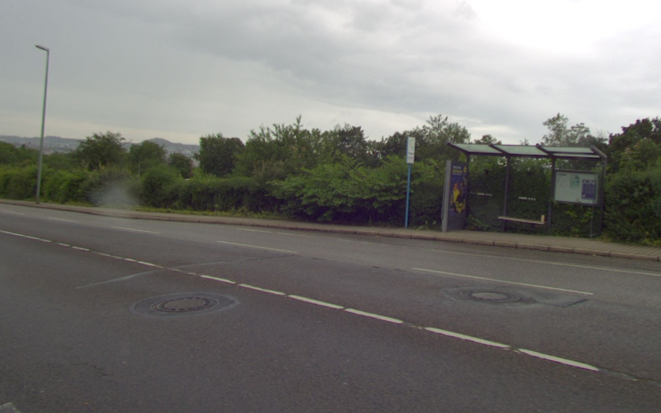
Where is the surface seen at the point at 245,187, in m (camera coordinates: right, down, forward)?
(-3.93, -0.86, 23.92)

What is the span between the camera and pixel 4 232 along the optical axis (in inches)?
470

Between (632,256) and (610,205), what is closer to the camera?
(632,256)

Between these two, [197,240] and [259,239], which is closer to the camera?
[197,240]

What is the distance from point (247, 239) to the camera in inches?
472

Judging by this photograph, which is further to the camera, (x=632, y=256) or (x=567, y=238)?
(x=567, y=238)

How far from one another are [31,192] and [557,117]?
65292 mm

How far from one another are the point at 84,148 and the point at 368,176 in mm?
30947

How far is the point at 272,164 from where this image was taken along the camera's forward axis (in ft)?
75.9

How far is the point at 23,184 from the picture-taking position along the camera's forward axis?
40387 mm

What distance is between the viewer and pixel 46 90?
34.2 m

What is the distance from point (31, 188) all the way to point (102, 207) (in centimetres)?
1722

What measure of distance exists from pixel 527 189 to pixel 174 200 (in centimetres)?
1745

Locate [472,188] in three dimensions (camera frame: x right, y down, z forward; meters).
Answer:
(5.03, -0.61, 17.68)

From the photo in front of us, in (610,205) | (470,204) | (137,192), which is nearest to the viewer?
(610,205)

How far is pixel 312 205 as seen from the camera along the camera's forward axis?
1976 cm

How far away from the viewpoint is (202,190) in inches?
1000

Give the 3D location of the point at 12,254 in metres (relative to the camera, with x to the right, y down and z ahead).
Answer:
(-5.12, 0.75, 8.54)

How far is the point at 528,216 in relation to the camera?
15.8 meters

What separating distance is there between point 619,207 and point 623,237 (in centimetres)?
87

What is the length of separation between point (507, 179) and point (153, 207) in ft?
58.3

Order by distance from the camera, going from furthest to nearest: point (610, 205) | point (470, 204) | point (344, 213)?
point (344, 213) → point (470, 204) → point (610, 205)

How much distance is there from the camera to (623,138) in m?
64.7
